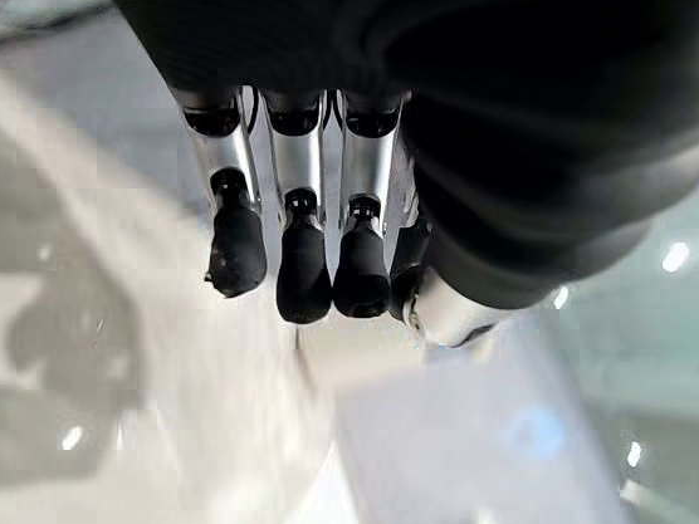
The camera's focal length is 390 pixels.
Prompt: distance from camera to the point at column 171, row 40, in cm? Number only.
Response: 7.3

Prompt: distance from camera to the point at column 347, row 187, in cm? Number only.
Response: 13.6

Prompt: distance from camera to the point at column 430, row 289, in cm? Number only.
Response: 9.9

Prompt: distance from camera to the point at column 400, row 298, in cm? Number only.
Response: 11.7

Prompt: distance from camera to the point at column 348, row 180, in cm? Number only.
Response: 13.4

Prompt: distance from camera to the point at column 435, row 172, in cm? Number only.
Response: 6.9

